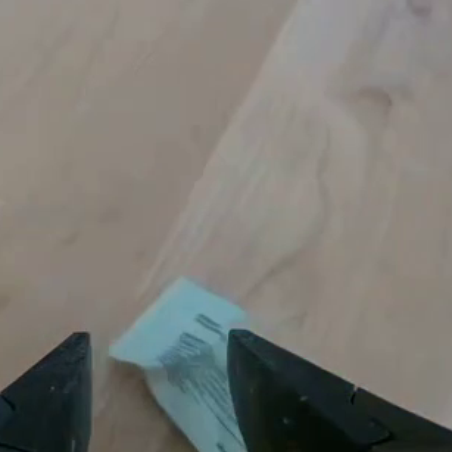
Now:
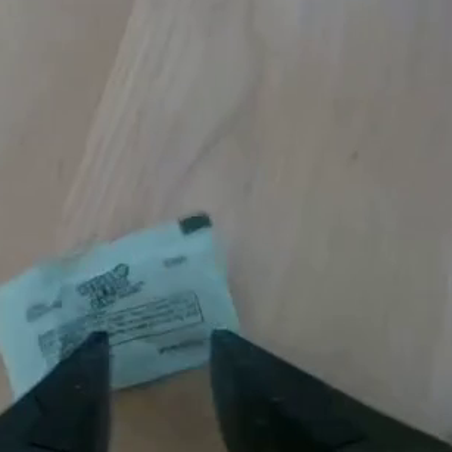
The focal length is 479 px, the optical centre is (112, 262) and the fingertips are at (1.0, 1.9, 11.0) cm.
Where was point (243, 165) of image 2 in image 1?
[301, 296]
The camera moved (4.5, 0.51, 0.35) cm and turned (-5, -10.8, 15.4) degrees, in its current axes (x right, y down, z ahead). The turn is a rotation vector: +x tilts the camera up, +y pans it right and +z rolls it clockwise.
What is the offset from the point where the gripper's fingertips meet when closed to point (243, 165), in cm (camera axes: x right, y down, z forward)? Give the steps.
Match in image 1: (301, 296)
Lens distortion: small
With the camera's turn undone = (301, 296) rotated by (5, 10.8, -15.4) degrees = (411, 186)
Shift in x = 411 - 243 = 168 px
Pixels from centre = 411 - 112 = 299 px
Depth = (focal length * move right - pixels from centre * move ahead) / shift = (479 * 4.5 - 299 * 0.35) / 168 = (2155.5 - 104.65) / 168 = 2050.85 / 168 = 12.2 cm
Right of the camera = (x - centre x) * depth / focal length = (243 - 112) * 12.2 / 479 = 3.3 cm
Down from the camera = (y - centre y) * depth / focal length = (165 - 262) * 12.2 / 479 = -2.5 cm
From the fingertips = (right, down, depth) - fingertips = (3.3, -2.5, 12.2) - (1.0, 1.9, 11.0) = (2.3, -4.4, 1.2) cm
Between the fingers? no
